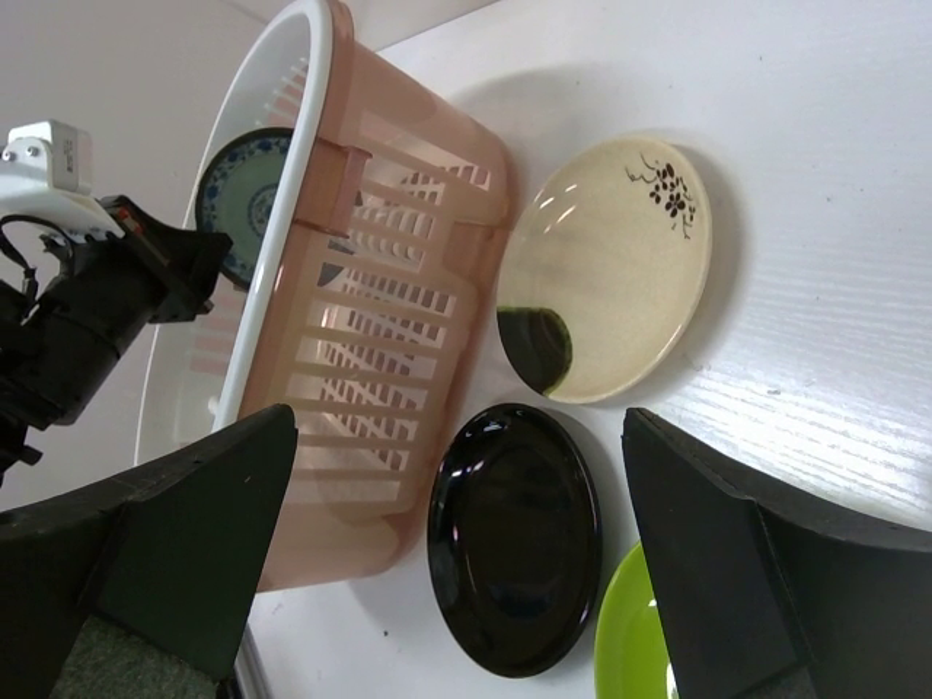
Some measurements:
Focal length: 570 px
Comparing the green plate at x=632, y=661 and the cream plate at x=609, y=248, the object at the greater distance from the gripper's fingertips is the cream plate.
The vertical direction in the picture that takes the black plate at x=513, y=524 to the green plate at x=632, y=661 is down.
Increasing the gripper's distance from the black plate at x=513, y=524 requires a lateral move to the left.
